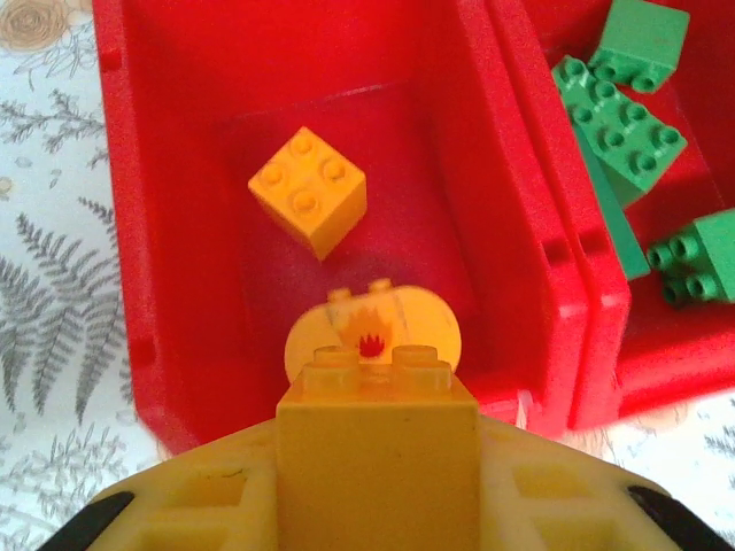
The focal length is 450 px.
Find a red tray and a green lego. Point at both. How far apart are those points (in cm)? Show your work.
Red tray: pixel (399, 80), depth ~ 20.9 cm
Green lego: pixel (636, 54), depth ~ 18.2 cm
Gap across the image ~ 9.6 cm
Depth gap = 20.9 - 18.2 = 2.7 cm
Distance = sqrt(gap across the image**2 + depth gap**2) = sqrt(9.6**2 + 2.7**2) = 10.0 cm
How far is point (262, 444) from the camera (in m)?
0.080
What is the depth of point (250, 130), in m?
0.212
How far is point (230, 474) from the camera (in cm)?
7.0
